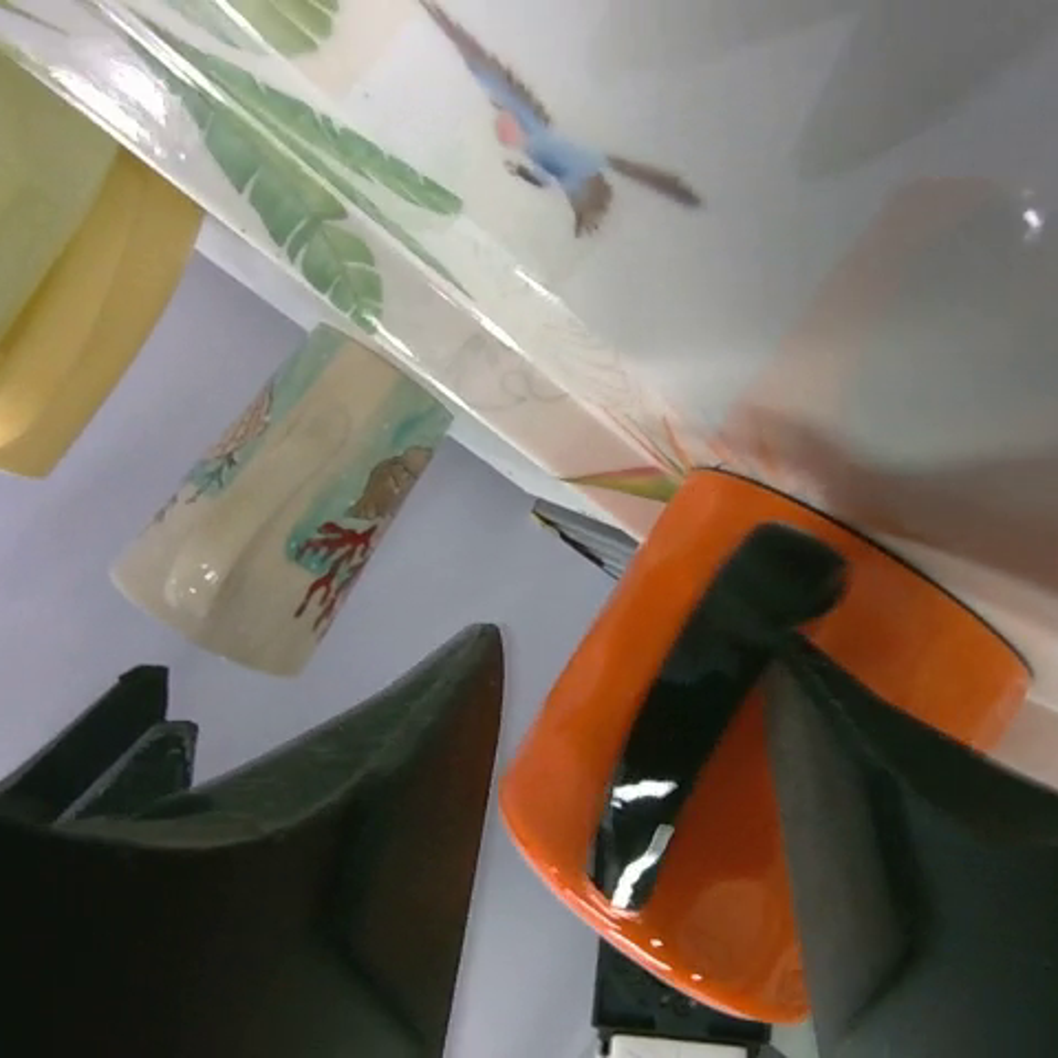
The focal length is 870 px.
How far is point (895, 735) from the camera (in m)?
0.093
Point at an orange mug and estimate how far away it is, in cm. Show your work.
Pixel: (708, 926)
Edge pixels: (611, 942), (883, 549)
Apparent span = sqrt((883 - 611)^2 + (942 - 549)^2) = 478 px
True span ≈ 8.2 cm
Distance from the camera = focal length * true span / apparent span = 870 * 8.2 / 478 = 14.9 cm
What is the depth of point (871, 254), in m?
0.071
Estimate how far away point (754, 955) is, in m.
0.143
